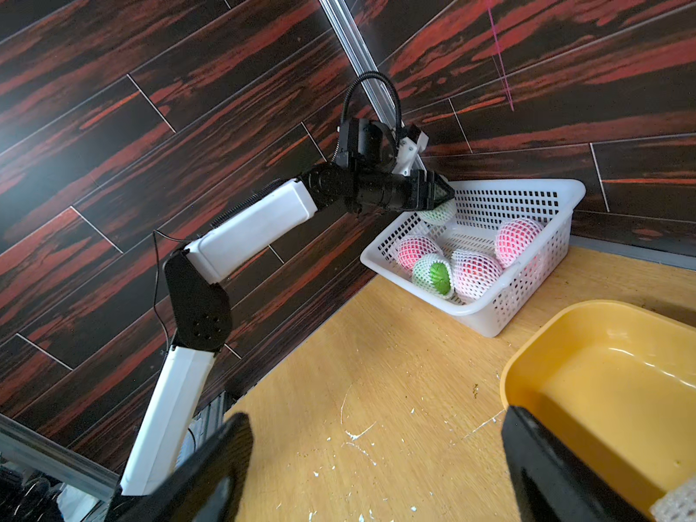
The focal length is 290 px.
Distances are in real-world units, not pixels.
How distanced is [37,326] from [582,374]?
3.062 ft

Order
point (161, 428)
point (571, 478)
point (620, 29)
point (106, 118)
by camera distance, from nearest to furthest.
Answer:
1. point (571, 478)
2. point (620, 29)
3. point (161, 428)
4. point (106, 118)

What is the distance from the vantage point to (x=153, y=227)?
0.654 metres

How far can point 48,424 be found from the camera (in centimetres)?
68.4

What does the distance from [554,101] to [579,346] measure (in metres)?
0.294

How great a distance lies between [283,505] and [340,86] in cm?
77.4

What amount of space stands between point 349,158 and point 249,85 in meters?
0.347

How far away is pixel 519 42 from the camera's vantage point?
353 millimetres

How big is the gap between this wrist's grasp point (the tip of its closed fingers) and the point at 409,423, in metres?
0.355

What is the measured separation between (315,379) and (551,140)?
0.568 m

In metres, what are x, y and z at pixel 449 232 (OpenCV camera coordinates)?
(0.245, -0.064, 0.675)

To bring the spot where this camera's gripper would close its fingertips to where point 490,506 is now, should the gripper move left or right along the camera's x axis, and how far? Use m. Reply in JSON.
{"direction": "right", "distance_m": 0.135}

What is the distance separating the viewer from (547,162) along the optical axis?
17.03 inches

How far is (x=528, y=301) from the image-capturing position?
42.1cm

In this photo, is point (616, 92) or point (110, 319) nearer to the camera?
point (616, 92)

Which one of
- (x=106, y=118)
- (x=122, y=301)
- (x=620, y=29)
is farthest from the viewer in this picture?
(x=122, y=301)

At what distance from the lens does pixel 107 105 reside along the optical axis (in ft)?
1.918

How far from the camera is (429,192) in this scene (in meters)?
0.496

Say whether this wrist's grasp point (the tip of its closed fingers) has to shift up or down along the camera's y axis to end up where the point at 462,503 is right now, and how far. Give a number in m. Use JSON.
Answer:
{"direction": "down", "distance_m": 0.189}

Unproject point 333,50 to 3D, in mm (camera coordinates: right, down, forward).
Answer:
(-29, -458, 679)

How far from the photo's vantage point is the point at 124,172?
0.617m

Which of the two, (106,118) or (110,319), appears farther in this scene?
(110,319)

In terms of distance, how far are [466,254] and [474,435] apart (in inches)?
9.77

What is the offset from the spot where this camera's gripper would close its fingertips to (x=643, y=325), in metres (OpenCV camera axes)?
(0.284, 0.010, 0.169)

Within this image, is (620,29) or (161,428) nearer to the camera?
(620,29)

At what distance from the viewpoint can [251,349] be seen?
78.9 cm

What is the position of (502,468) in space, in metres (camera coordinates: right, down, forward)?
(0.165, 0.206, 0.298)
